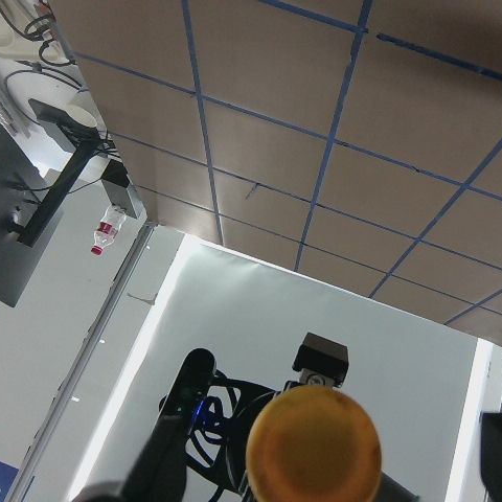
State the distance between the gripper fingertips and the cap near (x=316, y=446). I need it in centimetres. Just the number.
0.8
